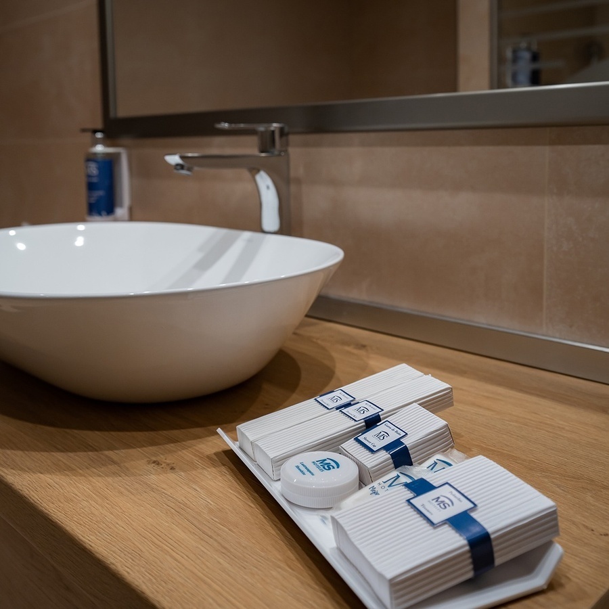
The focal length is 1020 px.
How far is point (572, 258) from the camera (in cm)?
106.6
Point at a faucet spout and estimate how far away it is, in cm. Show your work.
Pixel: (260, 170)
Edges: (168, 154), (288, 193)
Size in pixels = √((288 − 168)² + (193 − 154)²) = 126 px
True size ≈ 15.9 cm
Distance = focal length × true size ÷ size in pixels = 1020 × 15.9 ÷ 126 = 128.7 cm
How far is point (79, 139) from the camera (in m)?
1.804
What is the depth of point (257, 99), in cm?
143.4
